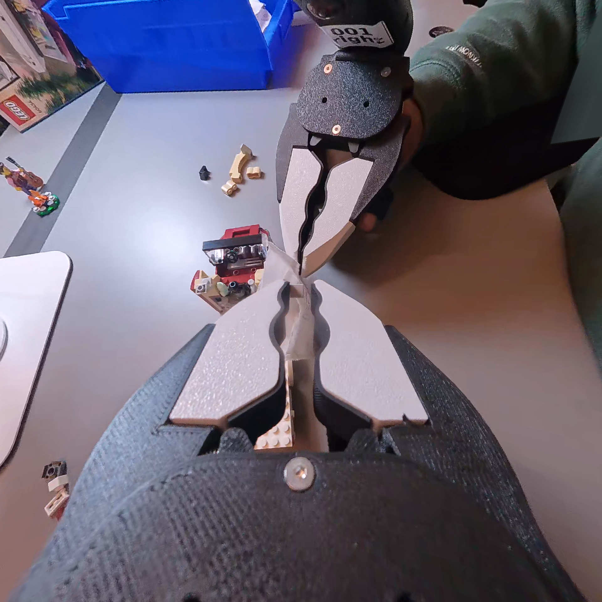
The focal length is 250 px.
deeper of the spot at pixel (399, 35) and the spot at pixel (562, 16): the spot at pixel (562, 16)
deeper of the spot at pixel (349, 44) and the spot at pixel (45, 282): the spot at pixel (45, 282)
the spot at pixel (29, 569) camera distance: 181 millimetres
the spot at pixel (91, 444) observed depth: 209 millimetres
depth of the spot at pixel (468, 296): 222 millimetres
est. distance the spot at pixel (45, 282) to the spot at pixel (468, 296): 432 millimetres
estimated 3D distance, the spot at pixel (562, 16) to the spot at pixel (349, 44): 232 millimetres
